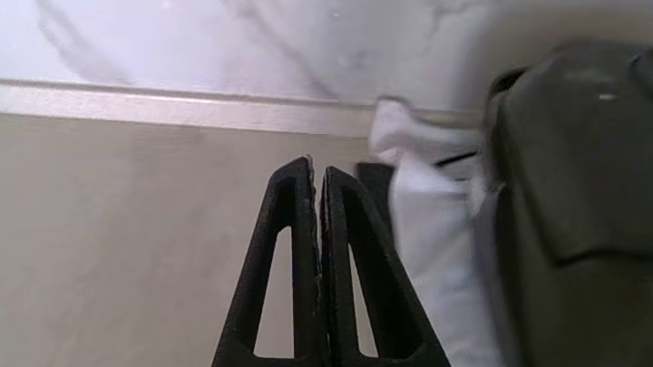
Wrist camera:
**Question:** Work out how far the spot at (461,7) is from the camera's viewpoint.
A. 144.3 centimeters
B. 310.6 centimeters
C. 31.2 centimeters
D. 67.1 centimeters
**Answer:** D

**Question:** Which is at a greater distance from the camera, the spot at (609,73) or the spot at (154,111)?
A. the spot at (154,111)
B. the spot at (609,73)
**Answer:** A

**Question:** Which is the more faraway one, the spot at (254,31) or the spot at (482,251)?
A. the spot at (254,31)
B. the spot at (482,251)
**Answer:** A

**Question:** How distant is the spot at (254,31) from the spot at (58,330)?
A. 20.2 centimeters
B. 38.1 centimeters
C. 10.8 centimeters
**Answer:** B

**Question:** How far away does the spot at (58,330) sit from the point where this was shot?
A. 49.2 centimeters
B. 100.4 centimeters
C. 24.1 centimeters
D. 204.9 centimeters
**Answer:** A

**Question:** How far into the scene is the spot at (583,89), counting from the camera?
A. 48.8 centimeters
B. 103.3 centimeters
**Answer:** A

